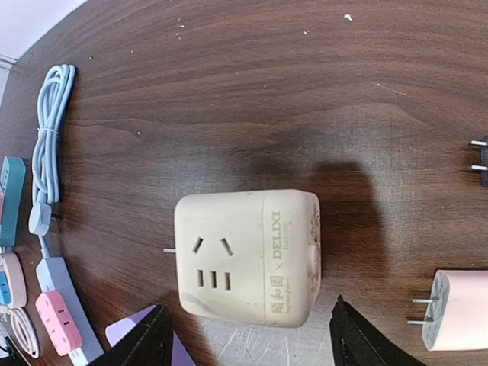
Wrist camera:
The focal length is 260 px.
Since the pale pink adapter at column 458, row 286 won't move, the cream cube adapter at column 248, row 245 must go to the right in the image to meet it.
Gripper direction (vertical, image) to get closer to the cream cube adapter at column 248, row 245: up.
